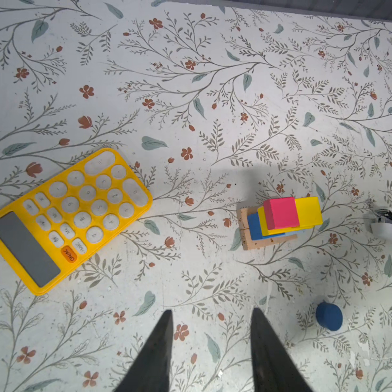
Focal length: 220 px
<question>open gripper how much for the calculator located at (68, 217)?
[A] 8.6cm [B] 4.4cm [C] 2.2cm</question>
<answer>A</answer>
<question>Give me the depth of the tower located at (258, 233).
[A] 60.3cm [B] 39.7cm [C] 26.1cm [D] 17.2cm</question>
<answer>C</answer>
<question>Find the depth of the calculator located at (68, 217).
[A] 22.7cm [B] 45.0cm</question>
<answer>A</answer>
